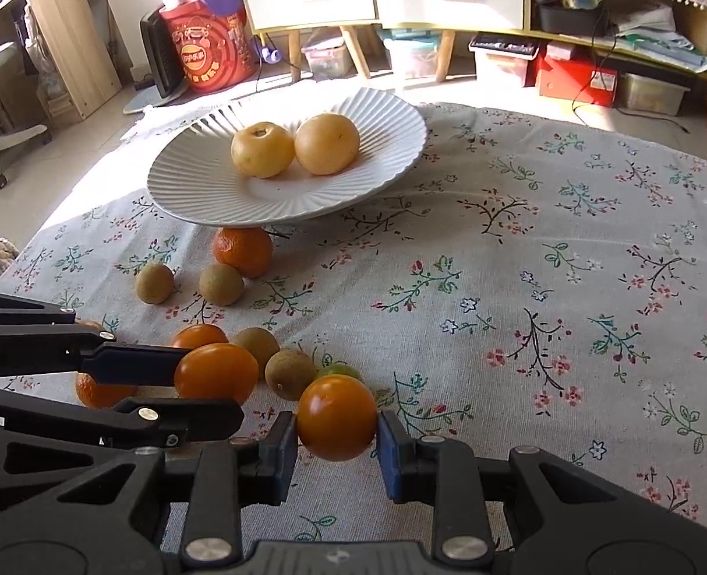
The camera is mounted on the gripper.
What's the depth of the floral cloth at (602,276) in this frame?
234 mm
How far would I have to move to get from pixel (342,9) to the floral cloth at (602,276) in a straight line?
1063 mm
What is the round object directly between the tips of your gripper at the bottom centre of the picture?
A small orange fruit or tomato
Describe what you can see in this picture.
Black gripper jaws hold a small round orange item over a table with a flowered cloth, where other small round fruits lie near a white fluted plate holding two yellowish fruits.
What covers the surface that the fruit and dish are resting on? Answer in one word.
Tablecloth
